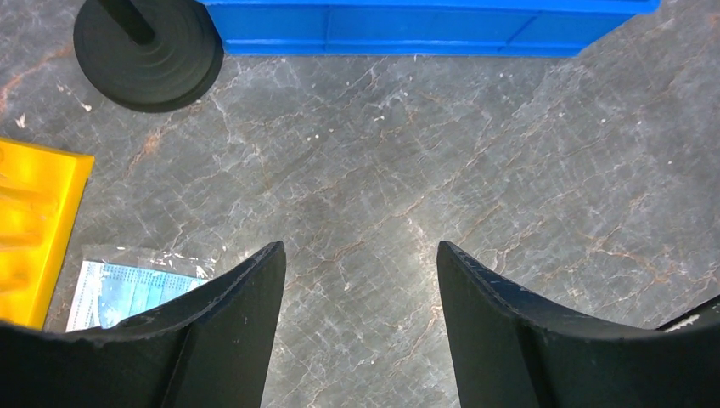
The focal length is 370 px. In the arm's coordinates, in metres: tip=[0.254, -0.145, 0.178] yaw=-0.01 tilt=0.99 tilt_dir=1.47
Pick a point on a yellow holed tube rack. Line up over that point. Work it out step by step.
Yellow holed tube rack: at (43, 173)
Spot straight below the gripper: (336, 246)
Error right in the image ≈ -0.220 m
Error up in the image ≈ 0.057 m
Image right, in the arm's axes = (cos(yaw), sin(yaw)) = (cos(-0.01), sin(-0.01)) = (1.000, -0.010)
Image up, in the arm's axes = (-sin(yaw), cos(yaw)) = (0.010, 1.000)
Move = error right · image right + error up · image up = -0.220 · (1.000, -0.010) + 0.057 · (0.010, 1.000) = (-0.219, 0.059) m
New position = tip + move = (0.254, -0.145) + (-0.219, 0.059) = (0.035, -0.086) m
Length of the move = √((-0.219)² + 0.059²) = 0.227 m
Lined up before the move (within 0.02 m)? 0.227 ≥ 0.02, so no
